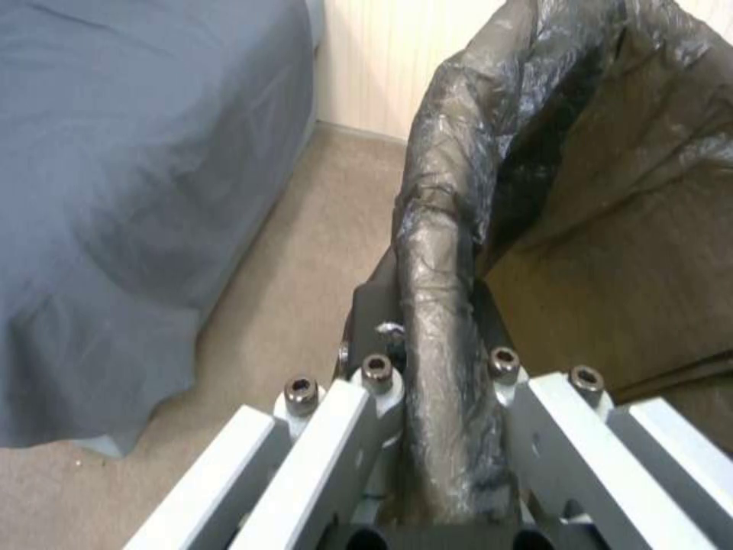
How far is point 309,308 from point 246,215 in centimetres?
16.8

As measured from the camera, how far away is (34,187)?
0.349 metres

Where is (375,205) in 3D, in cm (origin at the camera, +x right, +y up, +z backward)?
(1.5, 12.8, -86.1)

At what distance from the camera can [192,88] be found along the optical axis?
489 mm

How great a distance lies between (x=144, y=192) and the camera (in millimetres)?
401

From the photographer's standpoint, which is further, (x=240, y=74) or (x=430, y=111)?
(x=240, y=74)

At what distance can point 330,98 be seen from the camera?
3.298 ft

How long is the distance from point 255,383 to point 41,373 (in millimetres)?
291

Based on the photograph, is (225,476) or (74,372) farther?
(74,372)

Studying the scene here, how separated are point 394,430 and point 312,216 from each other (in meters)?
0.755

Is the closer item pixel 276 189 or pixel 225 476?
pixel 225 476

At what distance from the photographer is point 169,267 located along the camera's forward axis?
44.4 centimetres

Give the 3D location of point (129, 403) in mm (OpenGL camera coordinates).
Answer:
(-261, -101, -406)

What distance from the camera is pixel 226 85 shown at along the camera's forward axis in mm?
524

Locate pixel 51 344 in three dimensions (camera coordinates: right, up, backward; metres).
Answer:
(-0.285, -0.043, -0.332)

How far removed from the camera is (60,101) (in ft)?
1.438

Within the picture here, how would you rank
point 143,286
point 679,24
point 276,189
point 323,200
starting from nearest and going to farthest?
point 679,24
point 143,286
point 276,189
point 323,200

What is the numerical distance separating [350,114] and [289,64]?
33.7cm

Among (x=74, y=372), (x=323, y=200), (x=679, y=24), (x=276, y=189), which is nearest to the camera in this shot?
(x=679, y=24)

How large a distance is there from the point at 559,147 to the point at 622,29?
0.044m

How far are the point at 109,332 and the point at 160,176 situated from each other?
14.0 centimetres

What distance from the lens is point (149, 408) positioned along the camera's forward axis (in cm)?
42.2

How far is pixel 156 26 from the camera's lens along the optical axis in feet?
1.935
